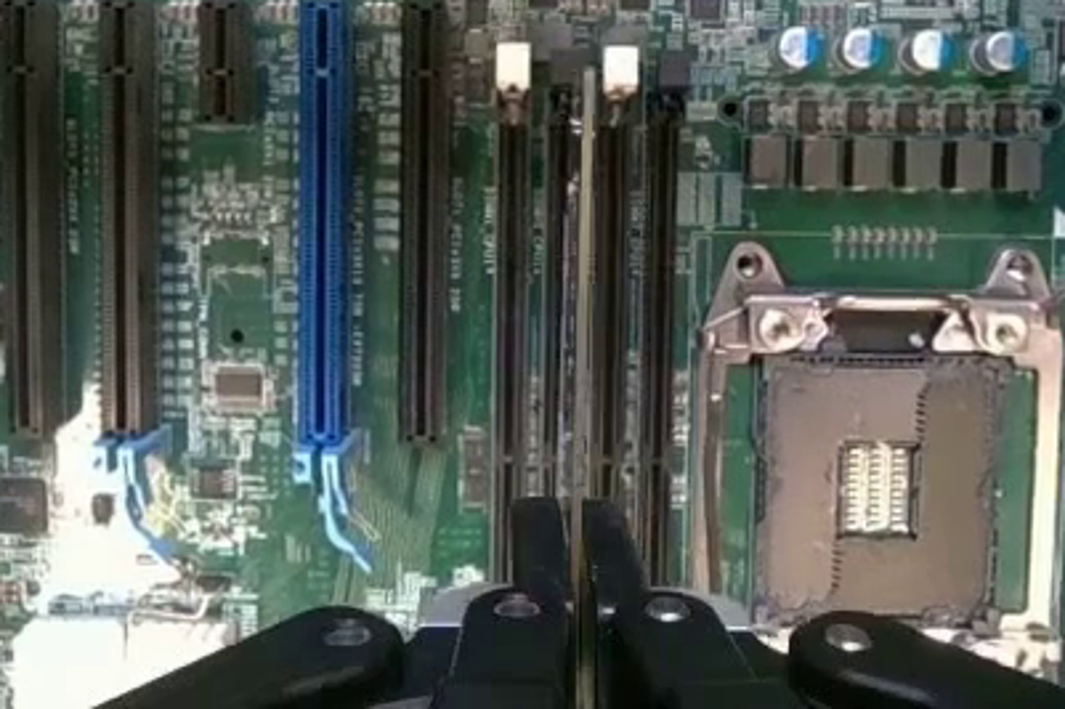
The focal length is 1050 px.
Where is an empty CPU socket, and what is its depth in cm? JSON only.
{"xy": [880, 479], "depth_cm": 21.9}
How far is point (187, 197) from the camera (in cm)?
22.0
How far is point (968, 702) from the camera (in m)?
0.089
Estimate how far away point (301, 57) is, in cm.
20.9
